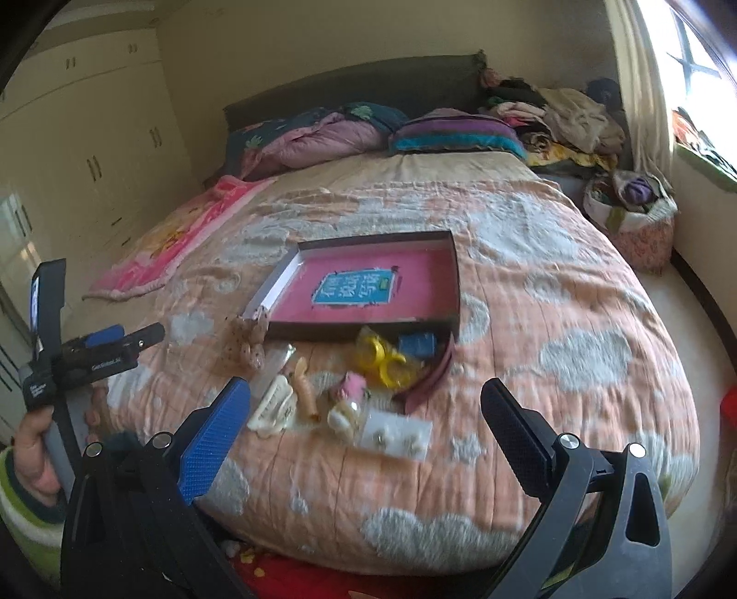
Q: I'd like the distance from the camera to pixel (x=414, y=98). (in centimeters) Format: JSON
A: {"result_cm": 162.6}
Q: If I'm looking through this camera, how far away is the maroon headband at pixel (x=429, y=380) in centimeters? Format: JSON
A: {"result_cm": 28.0}
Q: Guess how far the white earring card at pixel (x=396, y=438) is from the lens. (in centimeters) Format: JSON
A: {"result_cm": 24.2}
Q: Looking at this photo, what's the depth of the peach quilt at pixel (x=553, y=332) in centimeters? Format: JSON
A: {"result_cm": 30.3}
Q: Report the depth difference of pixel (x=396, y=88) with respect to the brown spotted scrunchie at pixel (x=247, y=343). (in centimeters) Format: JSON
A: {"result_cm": 127.2}
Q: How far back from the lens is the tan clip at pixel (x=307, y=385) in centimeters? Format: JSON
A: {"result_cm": 31.7}
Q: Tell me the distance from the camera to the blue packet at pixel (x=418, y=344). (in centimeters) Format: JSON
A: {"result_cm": 31.3}
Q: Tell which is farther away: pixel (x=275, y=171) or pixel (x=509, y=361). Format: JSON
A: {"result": "pixel (x=275, y=171)"}
